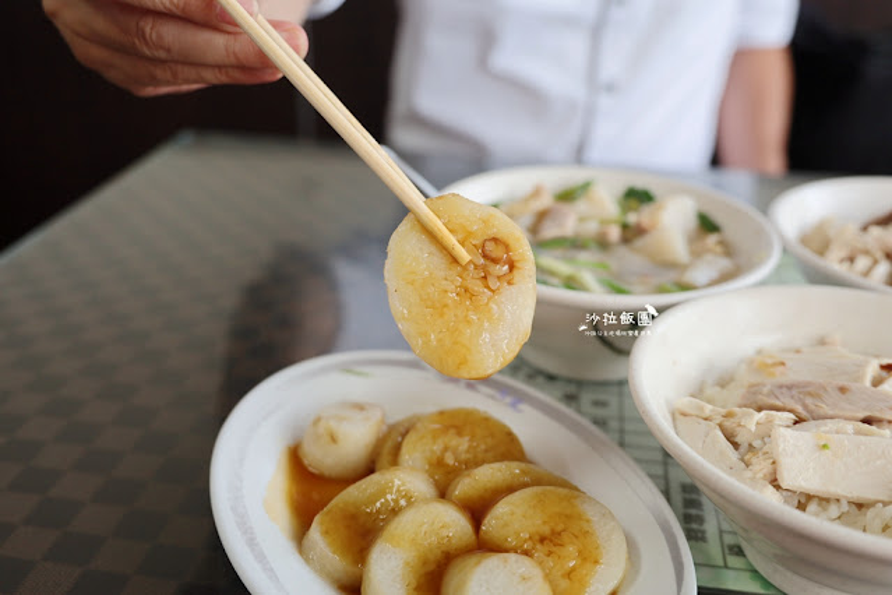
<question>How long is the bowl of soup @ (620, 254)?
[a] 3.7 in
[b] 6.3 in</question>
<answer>[b]</answer>
